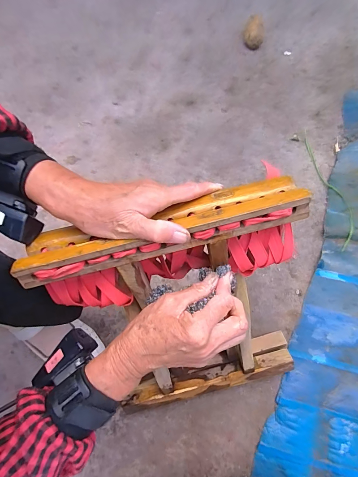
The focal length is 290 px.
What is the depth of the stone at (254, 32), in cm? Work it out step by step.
Opposite edges: (255, 14), (253, 50)
Real span ≈ 9.4 cm
Span in pixels = √((255 − 253)² + (50 − 14)²) = 36 px
Distance from the camera = focal length × real span ÷ span in pixels = 290 × 9.4 ÷ 36 = 75.7 cm
